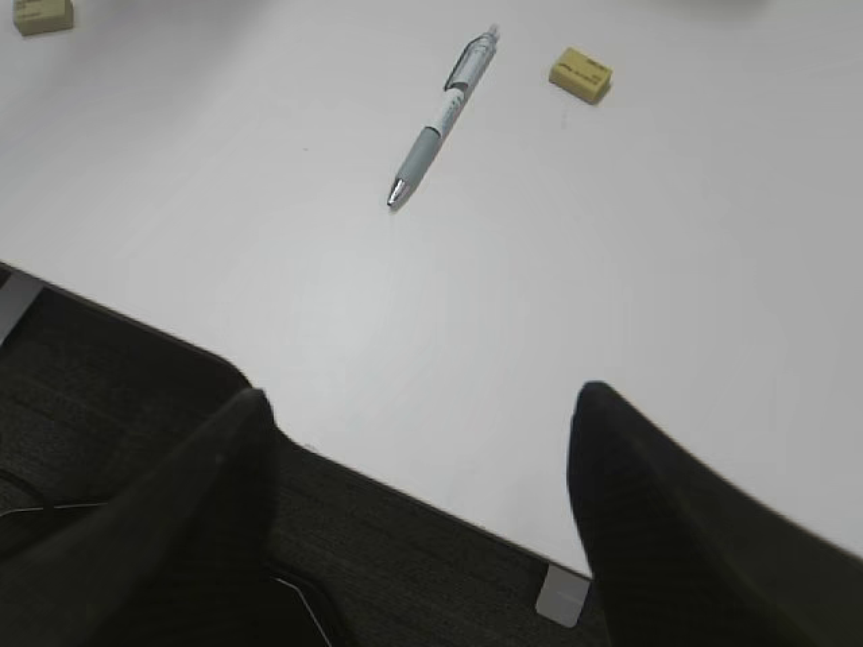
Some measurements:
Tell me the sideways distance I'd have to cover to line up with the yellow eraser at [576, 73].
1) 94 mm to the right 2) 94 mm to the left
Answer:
1)
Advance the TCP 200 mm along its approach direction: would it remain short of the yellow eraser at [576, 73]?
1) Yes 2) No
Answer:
1)
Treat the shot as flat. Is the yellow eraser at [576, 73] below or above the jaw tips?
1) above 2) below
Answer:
1)
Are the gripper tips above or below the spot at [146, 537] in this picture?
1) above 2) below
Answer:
1)
